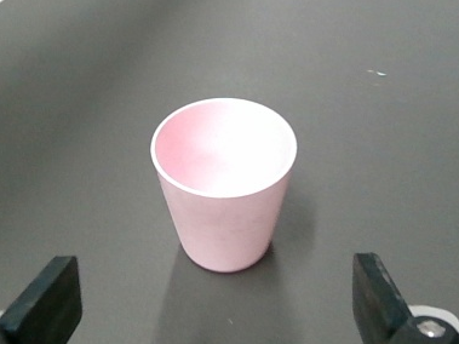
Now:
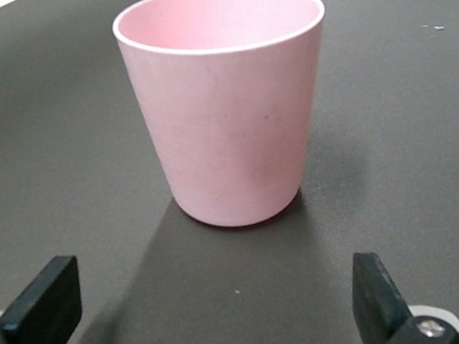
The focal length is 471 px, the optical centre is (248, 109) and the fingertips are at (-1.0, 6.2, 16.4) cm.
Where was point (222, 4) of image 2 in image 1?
[220, 122]
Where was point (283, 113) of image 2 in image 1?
[266, 217]
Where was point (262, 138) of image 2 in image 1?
[250, 230]
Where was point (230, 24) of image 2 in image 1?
[229, 145]
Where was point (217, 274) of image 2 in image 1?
[215, 308]
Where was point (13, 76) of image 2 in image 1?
[26, 108]
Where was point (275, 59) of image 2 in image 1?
[264, 195]
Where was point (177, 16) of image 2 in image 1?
[191, 136]
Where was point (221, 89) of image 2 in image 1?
[228, 212]
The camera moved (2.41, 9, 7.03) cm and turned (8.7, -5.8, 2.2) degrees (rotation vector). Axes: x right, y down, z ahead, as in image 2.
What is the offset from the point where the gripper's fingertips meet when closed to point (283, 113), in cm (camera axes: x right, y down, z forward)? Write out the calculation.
In image 1: (266, 217)
Lens distortion: small
Without the rotation = (266, 217) rotated by (-8.7, 5.8, -2.2) degrees = (322, 295)
Disparity in y = 295 - 113 = 182 px
Pixels from centre = 295 - 109 = 186 px
Depth = (focal length · move down - pixels from centre · move ahead) / disparity = (471 · 9 - 186 · 7.03) / 182 = (4239 - 1307.58) / 182 = 2931.42 / 182 = 16.1 cm
Right of the camera = (x - centre x) · depth / focal length = (283 - 248) · 16.1 / 471 = 1.2 cm
Down from the camera = (y - centre y) · depth / focal length = (113 - 109) · 16.1 / 471 = 0.1 cm
Offset = (right, down, depth) - fingertips = (1.2, 0.1, 16.1) - (-1.0, 6.2, 16.4) = (2.2, -6.1, -0.3) cm
Would the fingertips close on that exact spot? no
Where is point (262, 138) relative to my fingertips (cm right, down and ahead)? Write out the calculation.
In image 1: (250, 230)
Lens distortion: small
Without the rotation = (250, 230) rotated by (-8.7, 5.8, -2.2) degrees = (306, 310)
Disparity in y = 310 - 138 = 172 px
Pixels from centre = 310 - 109 = 201 px
Depth = (focal length · move down - pixels from centre · move ahead) / disparity = (471 · 9 - 201 · 7.03) / 172 = (4239 - 1413.03) / 172 = 2825.97 / 172 = 16.4 cm
Right of the camera = (x - centre x) · depth / focal length = (262 - 248) · 16.4 / 471 = 0.5 cm
Down from the camera = (y - centre y) · depth / focal length = (138 - 109) · 16.4 / 471 = 1.0 cm
Offset = (right, down, depth) - fingertips = (0.5, 1.0, 16.4) - (-1.0, 6.2, 16.4) = (1.5, -5.2, 0.0) cm
Would the fingertips close on that exact spot? no
